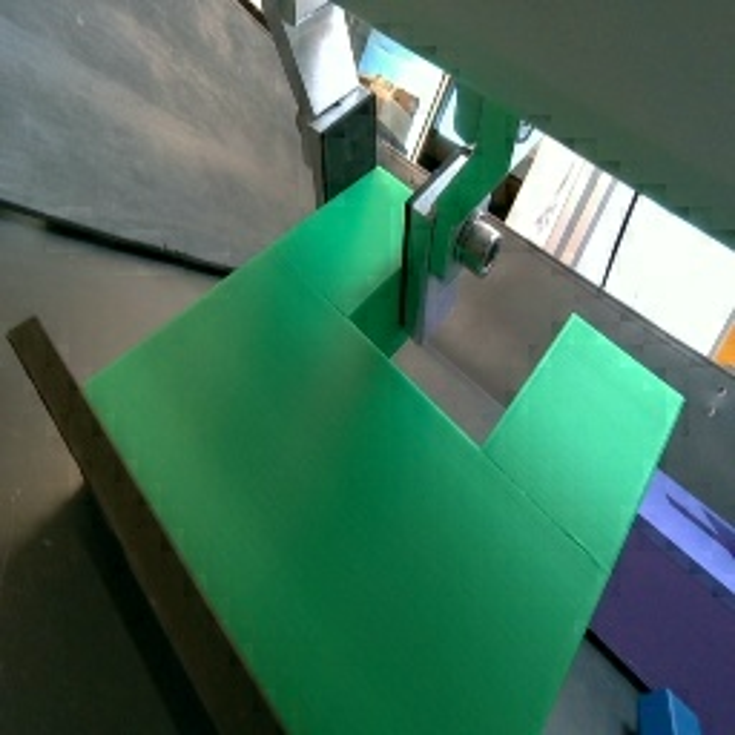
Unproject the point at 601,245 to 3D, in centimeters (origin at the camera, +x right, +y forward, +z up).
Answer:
(32.2, 59.2, 12.1)

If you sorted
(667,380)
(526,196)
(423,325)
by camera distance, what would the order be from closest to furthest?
(423,325) → (667,380) → (526,196)

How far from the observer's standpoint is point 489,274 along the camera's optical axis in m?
0.559

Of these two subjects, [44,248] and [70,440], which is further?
[44,248]

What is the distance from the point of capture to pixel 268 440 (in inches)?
3.91

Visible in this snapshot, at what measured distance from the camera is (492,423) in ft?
1.467

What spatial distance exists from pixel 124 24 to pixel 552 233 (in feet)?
1.641

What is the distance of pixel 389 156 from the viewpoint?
0.636 meters

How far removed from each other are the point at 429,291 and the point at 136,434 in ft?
0.261

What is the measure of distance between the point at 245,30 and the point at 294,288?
0.372 m

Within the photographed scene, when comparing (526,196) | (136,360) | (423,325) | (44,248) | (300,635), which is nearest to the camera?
(300,635)

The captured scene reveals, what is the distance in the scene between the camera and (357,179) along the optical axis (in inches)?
5.70

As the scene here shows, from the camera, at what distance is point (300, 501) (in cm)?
9.3

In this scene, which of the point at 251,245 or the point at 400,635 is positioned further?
the point at 251,245

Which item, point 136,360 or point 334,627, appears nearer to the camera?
point 334,627

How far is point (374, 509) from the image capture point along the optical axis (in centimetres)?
9.2

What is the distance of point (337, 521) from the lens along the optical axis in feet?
0.298

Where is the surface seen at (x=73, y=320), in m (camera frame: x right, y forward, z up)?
(-0.120, 0.187, 0.015)

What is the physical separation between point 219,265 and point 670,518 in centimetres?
31.0

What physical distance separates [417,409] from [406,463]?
0.011 meters

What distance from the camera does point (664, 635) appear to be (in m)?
0.203

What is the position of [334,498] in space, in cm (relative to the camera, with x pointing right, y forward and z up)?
(-0.5, 9.3, -2.0)

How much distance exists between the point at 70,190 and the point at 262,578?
232mm
